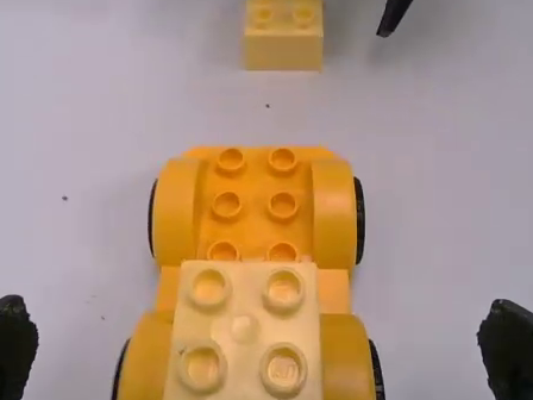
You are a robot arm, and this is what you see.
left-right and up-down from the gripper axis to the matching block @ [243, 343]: 0.2 cm left and 0.5 cm down
